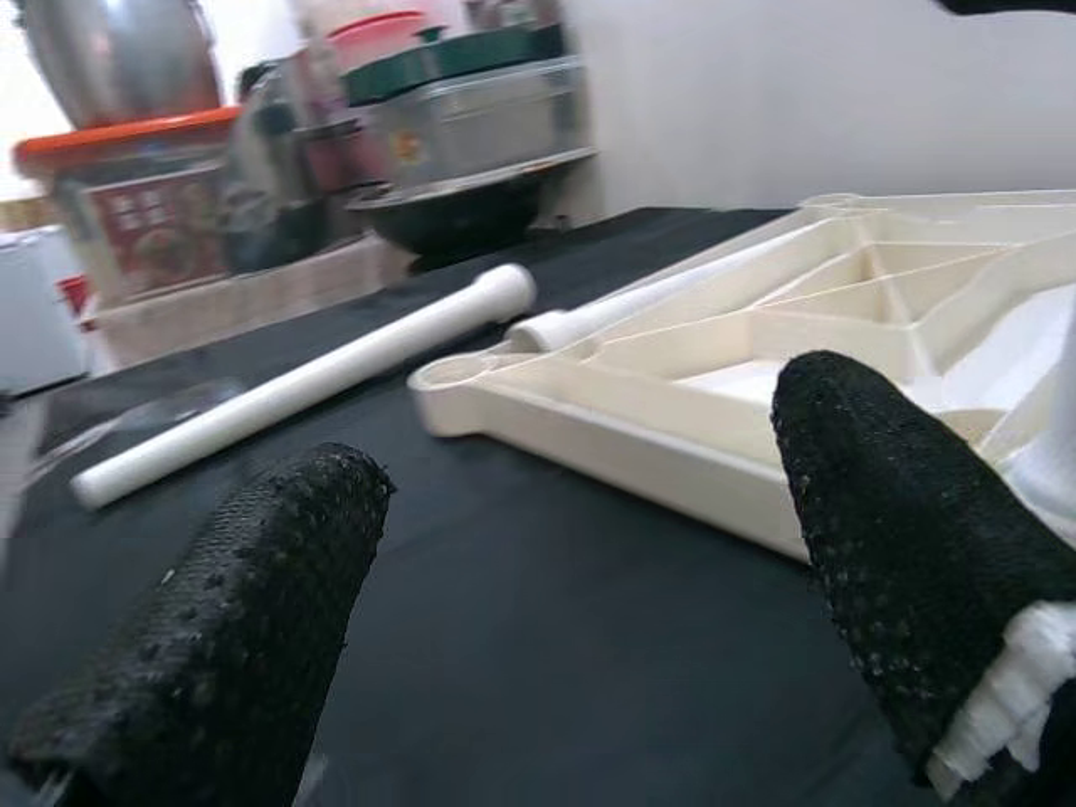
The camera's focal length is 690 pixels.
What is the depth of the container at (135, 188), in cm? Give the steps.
Actual span ≈ 26.8 cm
Edges: (125, 125), (152, 292)
Apparent span = √((152 − 125)² + (292 − 125)²) = 169 px
Depth = focal length × actual span / apparent span = 690 × 26.8 / 169 = 109.4 cm
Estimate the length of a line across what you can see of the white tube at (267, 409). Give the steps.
Actual span ≈ 38.9 cm
Edges: (81, 502), (532, 278)
Apparent span = √((532 − 81)² + (502 − 278)²) = 504 px
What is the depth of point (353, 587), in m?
0.089
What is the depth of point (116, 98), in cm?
112.1
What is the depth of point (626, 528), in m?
0.321
